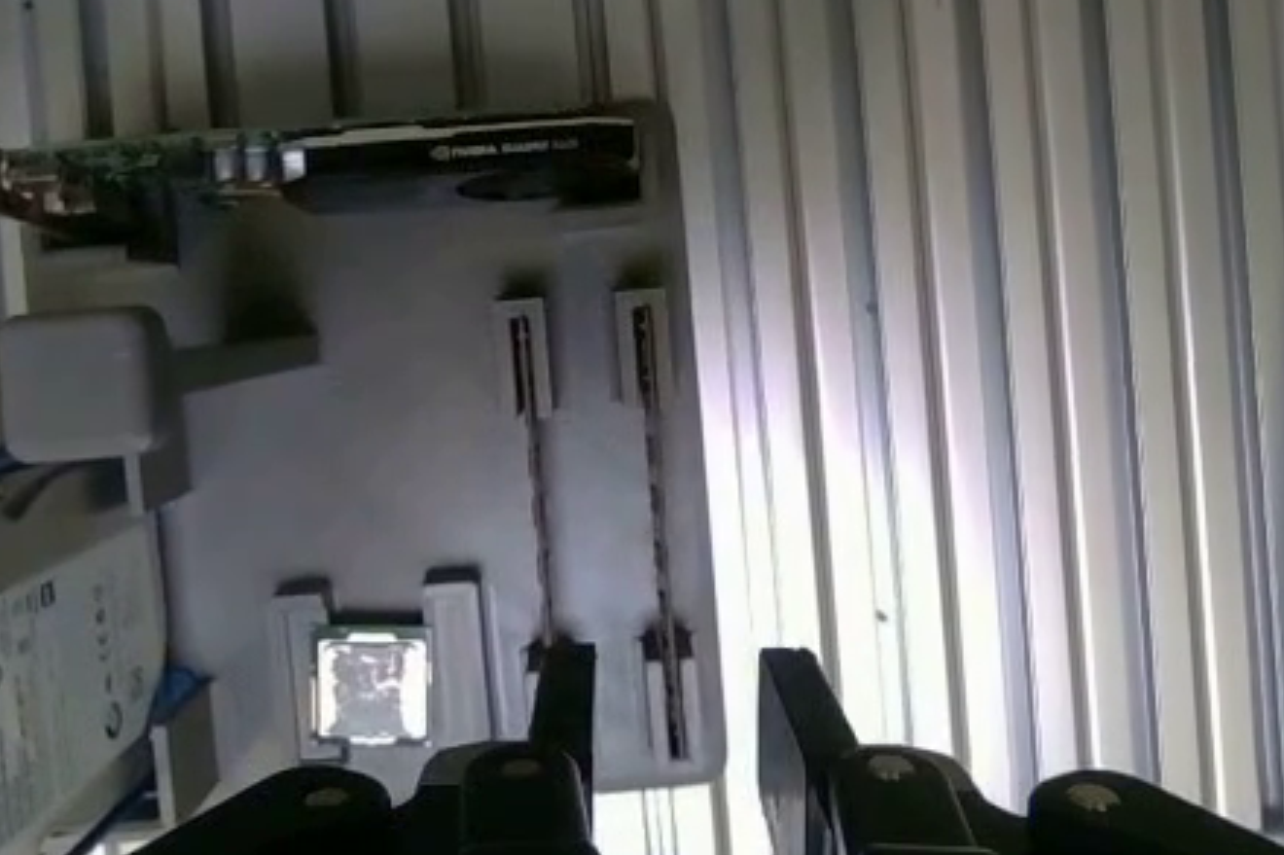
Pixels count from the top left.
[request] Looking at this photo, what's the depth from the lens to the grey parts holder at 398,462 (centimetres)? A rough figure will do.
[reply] The camera is 36 centimetres from the grey parts holder at 398,462.
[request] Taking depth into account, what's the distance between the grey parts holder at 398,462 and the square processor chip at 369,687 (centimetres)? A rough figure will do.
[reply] Around 7 centimetres, point to point.
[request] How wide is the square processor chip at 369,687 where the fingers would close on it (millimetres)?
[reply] I'd say 35 millimetres.
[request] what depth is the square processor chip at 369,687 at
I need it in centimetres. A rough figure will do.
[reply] I'd say 35 centimetres.
